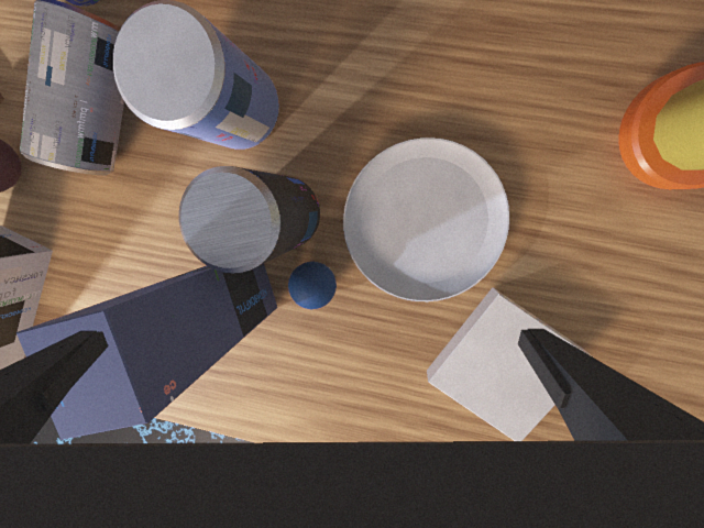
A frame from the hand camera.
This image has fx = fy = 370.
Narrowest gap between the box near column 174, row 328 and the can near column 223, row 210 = 0.012m
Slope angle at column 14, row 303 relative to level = 90°
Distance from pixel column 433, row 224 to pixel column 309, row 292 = 0.123m
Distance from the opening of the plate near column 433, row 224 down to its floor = 0.011m
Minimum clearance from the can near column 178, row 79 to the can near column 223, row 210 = 0.032m
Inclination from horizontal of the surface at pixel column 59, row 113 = 27°
